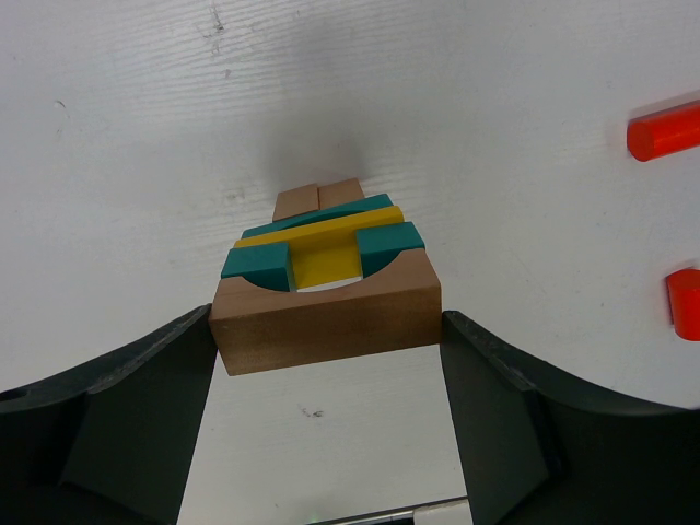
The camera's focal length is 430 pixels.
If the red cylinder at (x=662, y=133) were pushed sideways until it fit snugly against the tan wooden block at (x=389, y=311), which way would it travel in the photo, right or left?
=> left
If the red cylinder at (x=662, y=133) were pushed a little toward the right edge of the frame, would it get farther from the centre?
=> yes
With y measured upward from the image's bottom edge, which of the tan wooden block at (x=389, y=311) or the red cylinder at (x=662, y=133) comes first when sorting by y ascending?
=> the tan wooden block
